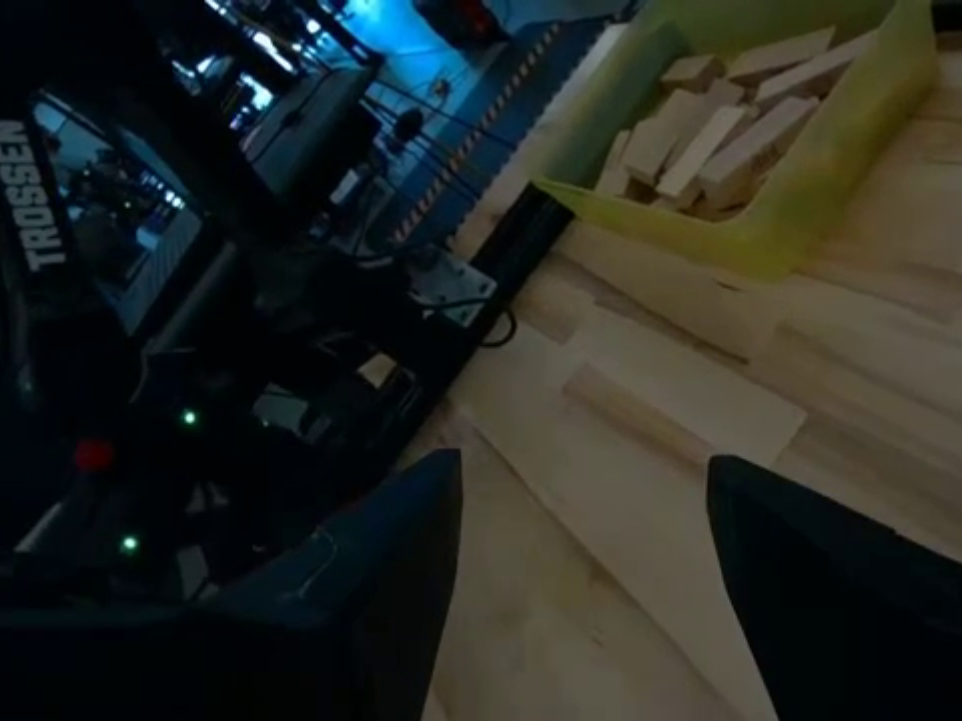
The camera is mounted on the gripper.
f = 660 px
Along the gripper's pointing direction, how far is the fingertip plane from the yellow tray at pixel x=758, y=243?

26.8 cm.

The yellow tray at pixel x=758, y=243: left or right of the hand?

Right.

